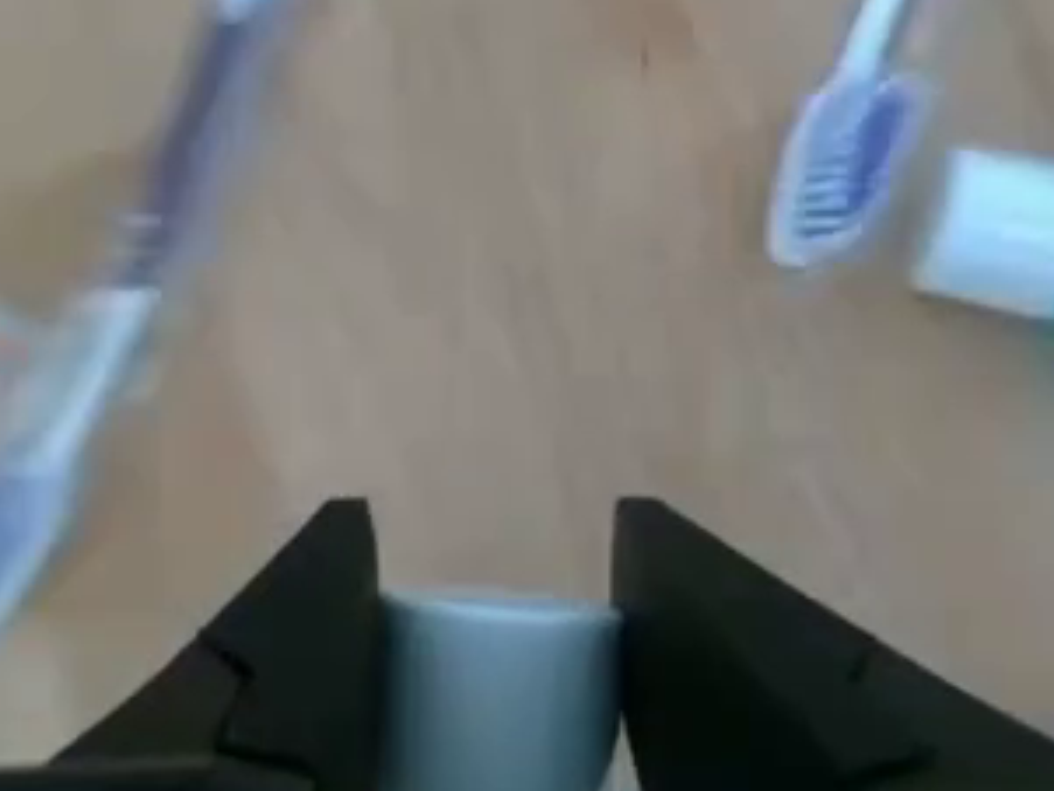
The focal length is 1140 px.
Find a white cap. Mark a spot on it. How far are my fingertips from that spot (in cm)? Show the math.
Where the fingertips would meet: at (499, 543), depth ≈ 11.0 cm
White cap: at (1020, 229), depth ≈ 16.4 cm
Ahead = object depth - fingertip depth = 16.4 - 11.0 = 5.4 cm
Right of the fingertips ≈ 8.1 cm
Down from the fingertips ≈ -3.6 cm
Total distance = √(ahead² + right² + down²) = √(5.4² + 8.1² + (-3.6)²) = 10.4 cm
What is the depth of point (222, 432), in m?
0.196
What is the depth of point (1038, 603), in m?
0.169
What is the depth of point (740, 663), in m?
0.073
